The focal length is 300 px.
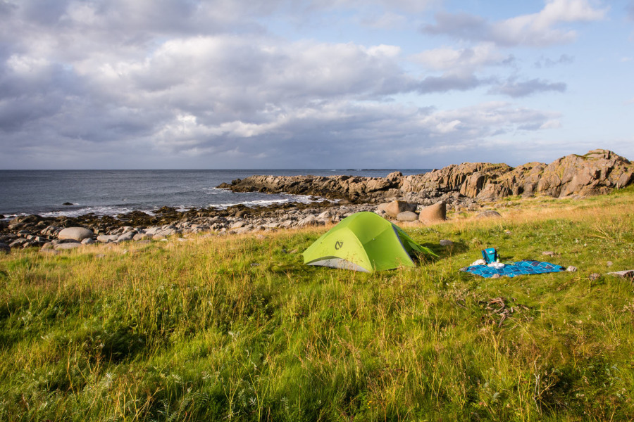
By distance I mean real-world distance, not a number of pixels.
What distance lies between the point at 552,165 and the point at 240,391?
42.0m

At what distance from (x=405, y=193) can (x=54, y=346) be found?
4841cm

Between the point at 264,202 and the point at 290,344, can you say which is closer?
the point at 290,344

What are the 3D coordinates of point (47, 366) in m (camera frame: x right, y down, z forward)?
(-3.40, 1.96, 3.79)

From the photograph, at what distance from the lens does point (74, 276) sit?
7.75 metres

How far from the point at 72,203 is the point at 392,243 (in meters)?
47.1

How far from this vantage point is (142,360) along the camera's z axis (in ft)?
14.0

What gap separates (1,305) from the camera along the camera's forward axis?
5.43 meters

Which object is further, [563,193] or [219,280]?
[563,193]

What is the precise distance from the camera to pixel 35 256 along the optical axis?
12.1 metres

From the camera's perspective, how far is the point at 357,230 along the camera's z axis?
8945 millimetres

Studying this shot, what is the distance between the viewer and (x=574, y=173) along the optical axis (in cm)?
3048

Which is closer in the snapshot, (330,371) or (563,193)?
(330,371)

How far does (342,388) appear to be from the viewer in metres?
3.43

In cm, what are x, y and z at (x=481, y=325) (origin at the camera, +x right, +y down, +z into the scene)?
(265, 185, 483)

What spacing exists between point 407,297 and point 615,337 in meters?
2.91

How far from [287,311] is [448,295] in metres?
3.13

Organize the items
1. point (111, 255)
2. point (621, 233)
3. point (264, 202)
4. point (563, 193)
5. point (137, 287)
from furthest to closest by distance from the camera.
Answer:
point (264, 202) → point (563, 193) → point (111, 255) → point (621, 233) → point (137, 287)

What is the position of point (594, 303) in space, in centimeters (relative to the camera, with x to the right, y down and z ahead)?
(475, 158, 513)

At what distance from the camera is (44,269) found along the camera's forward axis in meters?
8.93

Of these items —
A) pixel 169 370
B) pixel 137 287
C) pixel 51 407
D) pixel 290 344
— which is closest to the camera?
pixel 51 407

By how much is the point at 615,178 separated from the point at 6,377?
39379 mm

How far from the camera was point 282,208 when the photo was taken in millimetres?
38531
